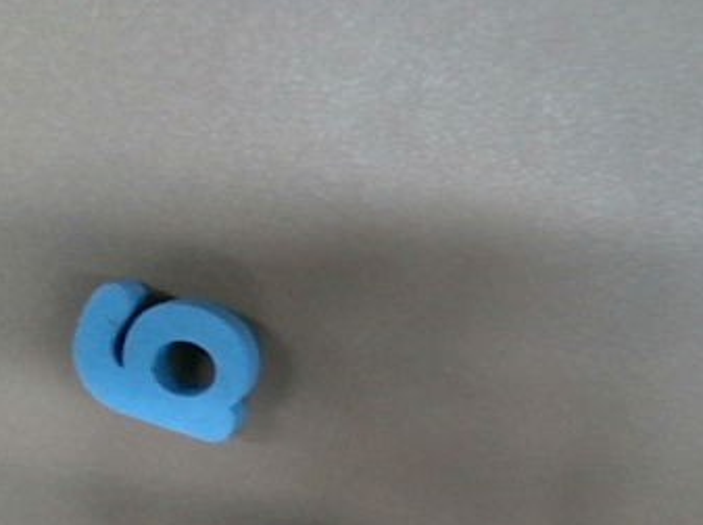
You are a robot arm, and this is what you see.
the point at [428, 340] depth from viewpoint:
155 millimetres.
3D distance between the point at [97, 59] and the point at [136, 198]:
27 millimetres.
measured depth of the point at [136, 198]:
156 millimetres.
the point at [437, 267] distance from viewpoint:
154 millimetres.
3D distance between the point at [90, 161] and the point at [299, 476]:
73 millimetres.
the point at [299, 476] camera range:
159 millimetres.
